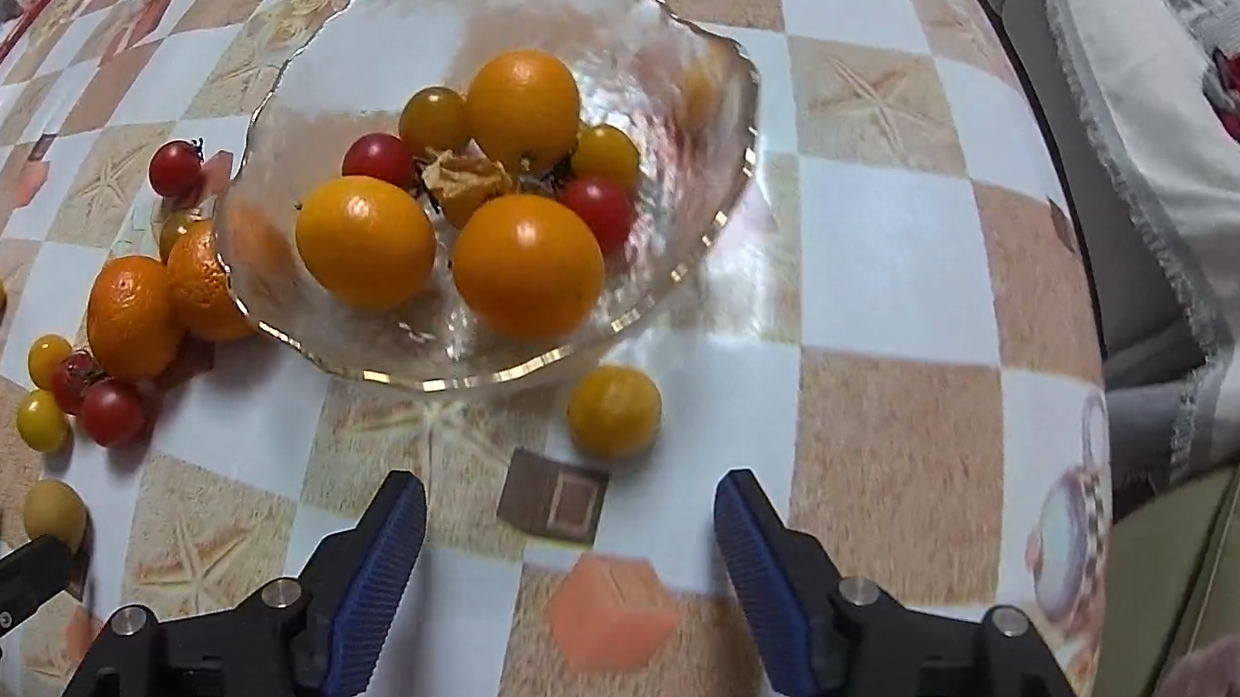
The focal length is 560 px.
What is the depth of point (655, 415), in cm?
12.5
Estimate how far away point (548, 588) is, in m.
0.125
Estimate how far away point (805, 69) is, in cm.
17.6
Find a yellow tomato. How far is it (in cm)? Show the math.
Pixel: (614, 409)
Edge pixels: (566, 412), (662, 412)
Size in the image = 662 - 566 = 96 px
Actual size ~ 2.2 cm
Distance = focal length * actual size / size in the image = 560 * 2.2 / 96 = 12.8 cm
